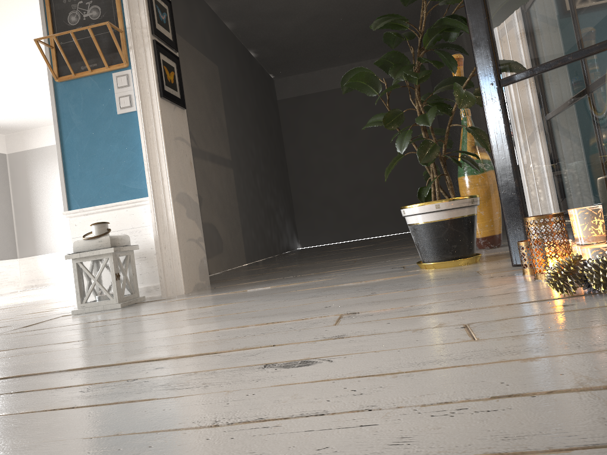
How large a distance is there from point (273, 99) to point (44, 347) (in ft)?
24.5

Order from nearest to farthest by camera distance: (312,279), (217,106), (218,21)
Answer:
(312,279) → (217,106) → (218,21)

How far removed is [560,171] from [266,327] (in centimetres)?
107

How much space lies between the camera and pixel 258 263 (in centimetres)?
562

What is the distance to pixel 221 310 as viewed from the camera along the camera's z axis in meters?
2.03

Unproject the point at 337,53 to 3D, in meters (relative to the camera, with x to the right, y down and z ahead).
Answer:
(0.55, -2.78, 8.24)

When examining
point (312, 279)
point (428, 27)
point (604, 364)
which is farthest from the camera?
point (428, 27)

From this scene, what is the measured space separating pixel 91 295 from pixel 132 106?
3.72ft

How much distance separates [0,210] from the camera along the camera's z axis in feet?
31.9

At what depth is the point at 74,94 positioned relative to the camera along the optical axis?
321 centimetres

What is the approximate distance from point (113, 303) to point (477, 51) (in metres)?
2.16

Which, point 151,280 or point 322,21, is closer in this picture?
point 151,280

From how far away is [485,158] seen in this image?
290cm

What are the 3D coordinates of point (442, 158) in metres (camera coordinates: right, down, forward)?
(0.64, -0.32, 2.39)

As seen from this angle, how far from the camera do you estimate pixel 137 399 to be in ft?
3.09

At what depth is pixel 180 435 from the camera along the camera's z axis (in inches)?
28.7

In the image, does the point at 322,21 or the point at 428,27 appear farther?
the point at 428,27

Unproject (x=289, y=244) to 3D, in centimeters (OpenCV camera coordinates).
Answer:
(-22, 27, 829)

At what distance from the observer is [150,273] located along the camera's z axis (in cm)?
313

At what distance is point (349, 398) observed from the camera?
764 millimetres

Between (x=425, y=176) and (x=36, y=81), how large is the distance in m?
6.86

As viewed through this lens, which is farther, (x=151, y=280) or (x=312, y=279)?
(x=151, y=280)

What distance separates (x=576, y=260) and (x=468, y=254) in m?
1.09
